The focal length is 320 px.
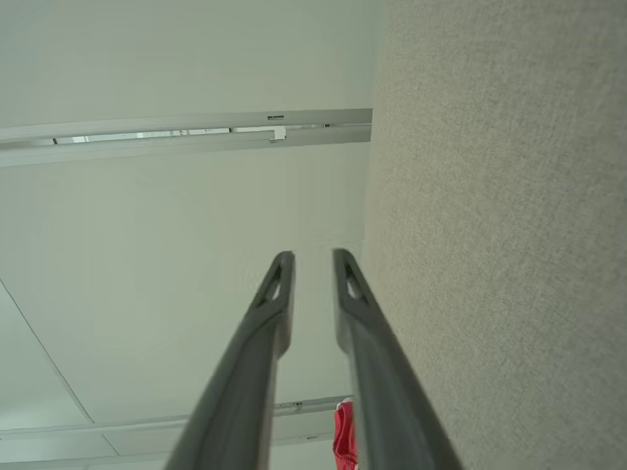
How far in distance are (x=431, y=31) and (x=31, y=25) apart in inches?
29.54

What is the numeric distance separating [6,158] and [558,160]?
93.7 cm

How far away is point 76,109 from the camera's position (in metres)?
0.648

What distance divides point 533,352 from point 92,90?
81.9 cm

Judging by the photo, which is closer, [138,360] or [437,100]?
[437,100]

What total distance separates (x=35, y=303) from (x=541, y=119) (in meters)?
1.137

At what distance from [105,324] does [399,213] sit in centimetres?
95.4

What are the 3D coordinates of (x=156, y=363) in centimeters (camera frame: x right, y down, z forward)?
(-50.1, 41.2, 100.7)

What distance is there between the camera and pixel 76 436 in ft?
3.705

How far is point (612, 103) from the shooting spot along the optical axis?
4.50 inches

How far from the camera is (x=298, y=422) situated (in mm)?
1180

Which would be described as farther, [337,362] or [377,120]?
[337,362]

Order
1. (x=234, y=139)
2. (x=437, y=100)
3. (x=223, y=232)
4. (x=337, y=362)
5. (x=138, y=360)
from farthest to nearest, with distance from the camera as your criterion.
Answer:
1. (x=337, y=362)
2. (x=138, y=360)
3. (x=223, y=232)
4. (x=234, y=139)
5. (x=437, y=100)

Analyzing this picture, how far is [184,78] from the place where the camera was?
650 millimetres

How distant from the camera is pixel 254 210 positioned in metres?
0.802

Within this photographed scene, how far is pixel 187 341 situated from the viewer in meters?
0.979

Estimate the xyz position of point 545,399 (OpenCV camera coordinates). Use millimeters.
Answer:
(113, 80, 156)

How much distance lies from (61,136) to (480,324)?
2.729 ft

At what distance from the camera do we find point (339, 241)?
2.864 ft

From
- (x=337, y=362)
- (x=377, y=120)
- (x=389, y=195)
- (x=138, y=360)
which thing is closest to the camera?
(x=389, y=195)

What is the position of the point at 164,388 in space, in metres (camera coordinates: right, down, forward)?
(-0.503, 0.524, 1.070)

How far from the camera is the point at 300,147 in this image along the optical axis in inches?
29.18

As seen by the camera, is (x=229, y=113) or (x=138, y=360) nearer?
(x=229, y=113)
